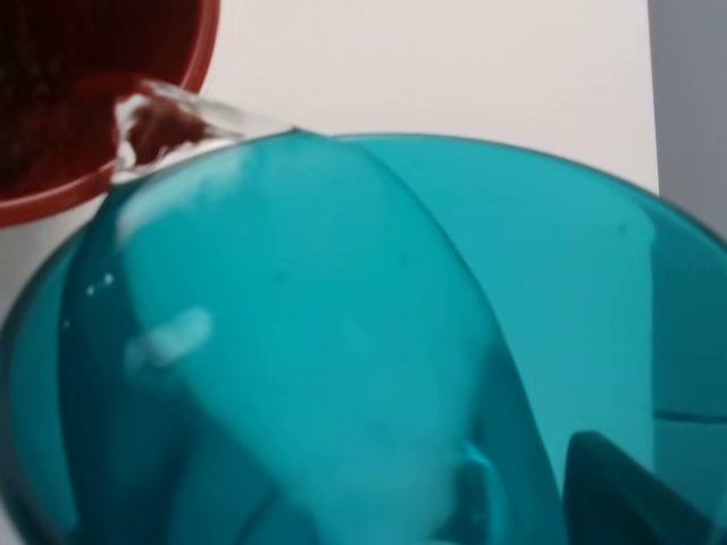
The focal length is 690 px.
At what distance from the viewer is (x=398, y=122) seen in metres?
0.255

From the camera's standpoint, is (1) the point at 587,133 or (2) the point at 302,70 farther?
(1) the point at 587,133

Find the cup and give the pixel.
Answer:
(342, 342)

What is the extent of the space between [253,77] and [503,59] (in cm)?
11.9

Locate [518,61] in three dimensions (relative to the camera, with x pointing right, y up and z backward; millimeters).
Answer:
(65, 90, -295)

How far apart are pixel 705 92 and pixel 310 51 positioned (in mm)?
318

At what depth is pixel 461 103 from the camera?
0.275 metres

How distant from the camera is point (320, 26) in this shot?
233mm

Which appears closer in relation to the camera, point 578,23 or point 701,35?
point 578,23

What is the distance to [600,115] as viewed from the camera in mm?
331

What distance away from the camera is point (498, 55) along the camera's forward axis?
286mm

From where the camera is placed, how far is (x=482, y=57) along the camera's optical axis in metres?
0.281

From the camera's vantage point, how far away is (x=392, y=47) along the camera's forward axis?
0.252m

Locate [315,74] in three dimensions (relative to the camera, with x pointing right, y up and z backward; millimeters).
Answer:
(-17, 67, -232)

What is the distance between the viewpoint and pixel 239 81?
21.5 centimetres

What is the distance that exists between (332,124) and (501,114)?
8.8cm

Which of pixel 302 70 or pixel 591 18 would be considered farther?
pixel 591 18

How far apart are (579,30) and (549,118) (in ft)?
0.150
